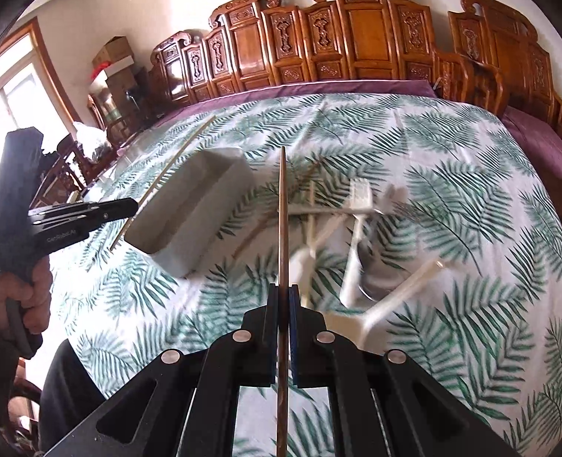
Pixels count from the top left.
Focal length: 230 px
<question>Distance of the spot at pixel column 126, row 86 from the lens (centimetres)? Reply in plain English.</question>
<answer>Along the camera's viewing axis, the spot at pixel column 126, row 86 is 135.5 centimetres out.</answer>
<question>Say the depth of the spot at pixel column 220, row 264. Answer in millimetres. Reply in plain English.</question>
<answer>From where the picture was taken, the spot at pixel column 220, row 264 is about 266 millimetres away.</answer>
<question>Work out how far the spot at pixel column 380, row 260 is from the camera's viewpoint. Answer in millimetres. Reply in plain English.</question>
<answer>In this image, the depth of the spot at pixel column 380, row 260 is roughly 214 millimetres.</answer>
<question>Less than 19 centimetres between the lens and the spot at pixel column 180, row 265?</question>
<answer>nope</answer>
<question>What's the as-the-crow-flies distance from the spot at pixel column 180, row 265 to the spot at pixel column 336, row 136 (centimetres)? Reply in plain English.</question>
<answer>The real-world distance between the spot at pixel column 180, row 265 and the spot at pixel column 336, row 136 is approximately 33.6 centimetres.</answer>
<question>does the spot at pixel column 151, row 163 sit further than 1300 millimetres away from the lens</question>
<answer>nope</answer>
